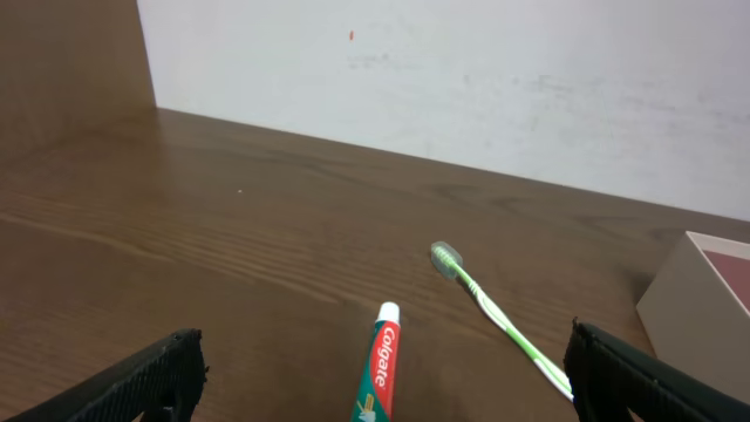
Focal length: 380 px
Input: Relative to the green toothbrush at x=447, y=258, is the gripper positioned on the left or the right in this image?
Output: left
Input: Relative to the red-and-green toothpaste tube at x=373, y=403, is the green toothbrush at x=447, y=258 up or down in the image?
Output: up
Input: The green toothbrush at x=447, y=258 is where the red-and-green toothpaste tube at x=373, y=403 needs to go. Does it have to move closer to the camera or farther from the camera?
Output: farther
